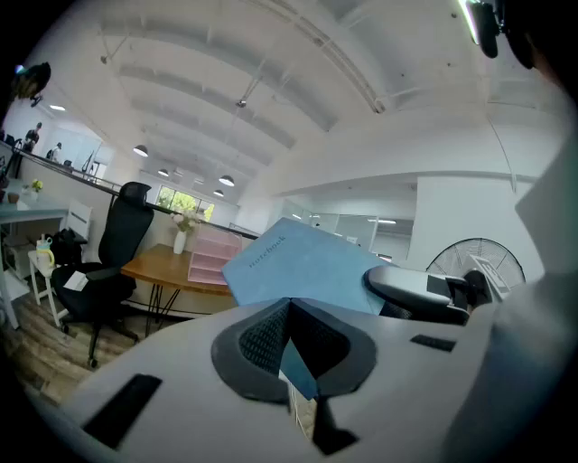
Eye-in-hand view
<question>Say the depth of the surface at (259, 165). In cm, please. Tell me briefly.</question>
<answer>The range from the camera to the surface at (259, 165) is 469.8 centimeters.</answer>
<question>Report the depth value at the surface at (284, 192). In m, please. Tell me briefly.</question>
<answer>From where the picture was taken, the surface at (284, 192) is about 3.246 meters away.</answer>
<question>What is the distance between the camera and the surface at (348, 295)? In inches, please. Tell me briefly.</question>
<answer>The surface at (348, 295) appears at a camera distance of 4.6 inches.</answer>
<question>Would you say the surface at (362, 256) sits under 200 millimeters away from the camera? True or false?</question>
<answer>True</answer>
